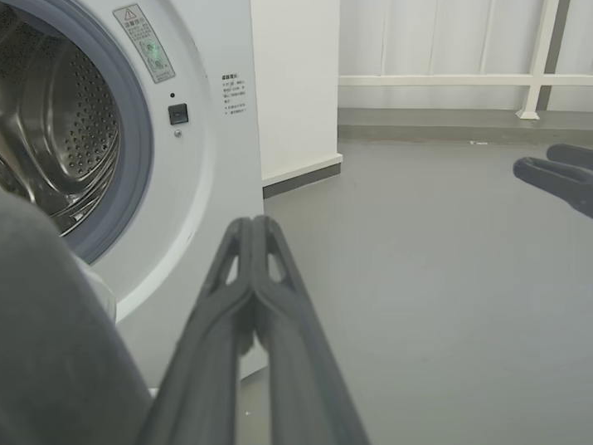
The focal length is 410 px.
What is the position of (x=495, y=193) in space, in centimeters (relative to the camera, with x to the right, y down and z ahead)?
(60.3, -9.1, 126.5)

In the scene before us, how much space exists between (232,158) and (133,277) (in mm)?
196

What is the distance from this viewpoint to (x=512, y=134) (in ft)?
5.056

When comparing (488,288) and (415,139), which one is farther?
(415,139)

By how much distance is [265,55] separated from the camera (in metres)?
1.115

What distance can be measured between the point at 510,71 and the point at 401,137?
460mm

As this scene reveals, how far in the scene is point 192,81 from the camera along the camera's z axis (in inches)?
17.70

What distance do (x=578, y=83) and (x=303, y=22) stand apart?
1.030 metres

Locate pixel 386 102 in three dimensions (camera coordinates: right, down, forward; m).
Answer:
(0.386, -0.526, 1.772)

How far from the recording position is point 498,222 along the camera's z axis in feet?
3.683

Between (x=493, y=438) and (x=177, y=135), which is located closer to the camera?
(x=177, y=135)

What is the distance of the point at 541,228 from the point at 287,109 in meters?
0.773

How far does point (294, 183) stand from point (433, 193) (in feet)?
1.437

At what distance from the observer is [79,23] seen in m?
0.363

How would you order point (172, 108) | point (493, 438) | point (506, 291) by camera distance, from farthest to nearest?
point (506, 291) → point (493, 438) → point (172, 108)

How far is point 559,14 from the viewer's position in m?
1.353

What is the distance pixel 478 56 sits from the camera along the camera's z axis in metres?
1.514

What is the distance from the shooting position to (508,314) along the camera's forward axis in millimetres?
832

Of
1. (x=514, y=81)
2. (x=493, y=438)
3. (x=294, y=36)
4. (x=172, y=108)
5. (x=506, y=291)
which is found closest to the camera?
(x=172, y=108)

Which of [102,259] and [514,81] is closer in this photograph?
[102,259]

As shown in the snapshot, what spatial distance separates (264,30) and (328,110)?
1.173 ft

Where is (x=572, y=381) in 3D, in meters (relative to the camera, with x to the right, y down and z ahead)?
(0.455, 0.262, 0.696)

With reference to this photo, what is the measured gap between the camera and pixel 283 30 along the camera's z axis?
1111 mm
